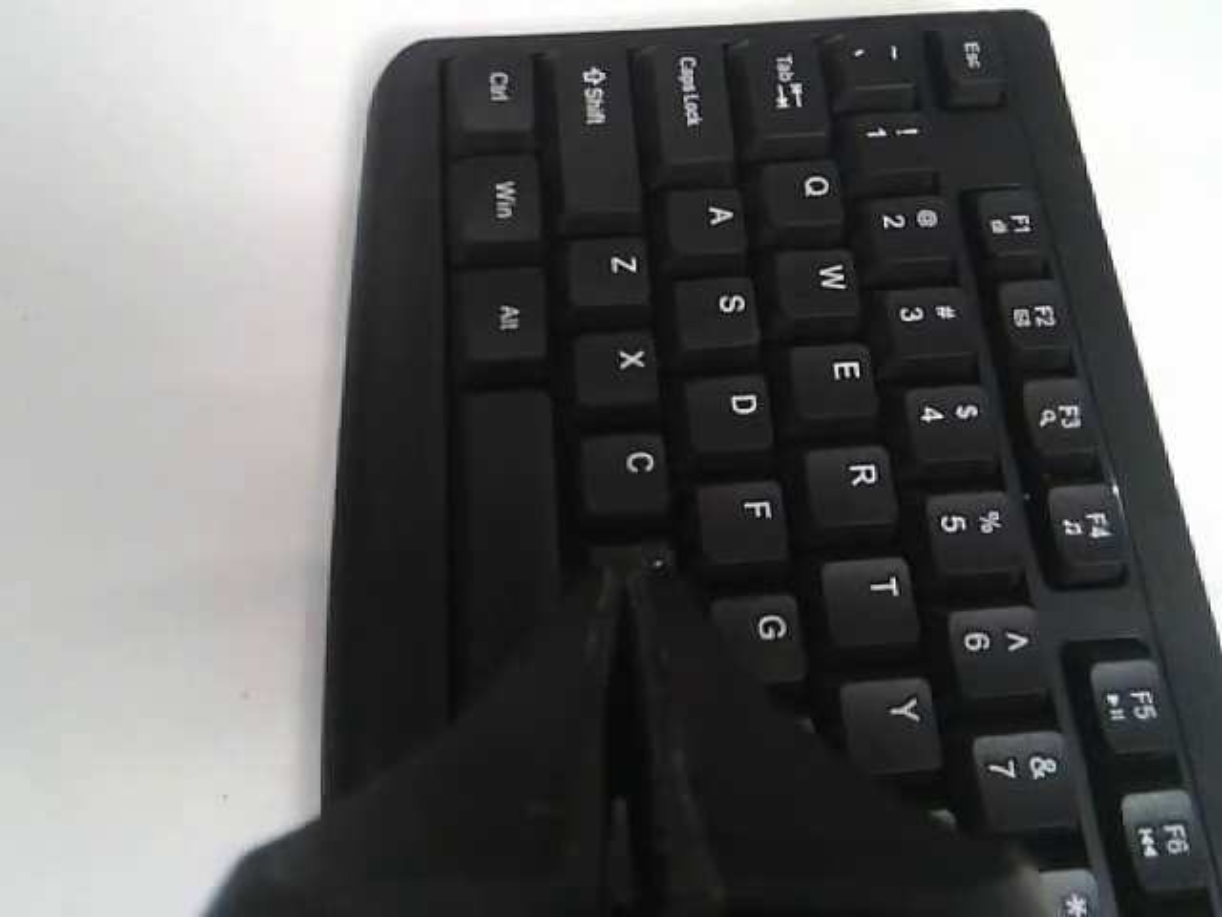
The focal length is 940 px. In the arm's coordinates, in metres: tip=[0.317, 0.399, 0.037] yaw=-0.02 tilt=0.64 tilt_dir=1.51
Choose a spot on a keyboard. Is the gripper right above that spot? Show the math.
Keyboard: at (745, 304)
Going straight down, the gripper lands at: (609, 687)
Gap right in the picture ~ 0.024 m
Gap up in the picture ~ 0.067 m
Picture right, in the arm's axes = (cos(yaw), sin(yaw)) = (cos(-0.02), sin(-0.02)) = (1.000, -0.020)
Picture up, in the arm's axes = (-sin(yaw), cos(yaw)) = (0.020, 1.000)
Move = gap right * picture right + gap up * picture up = 0.024 * (1.000, -0.020) + 0.067 * (0.020, 1.000) = (0.025, 0.067) m
New position = tip + move = (0.317, 0.399) + (0.025, 0.067) = (0.342, 0.466) m
Length of the move = sqrt(0.025**2 + 0.067**2) = 0.072 m
Lined up (within 0.02 m)? 0.072 >= 0.02, so no
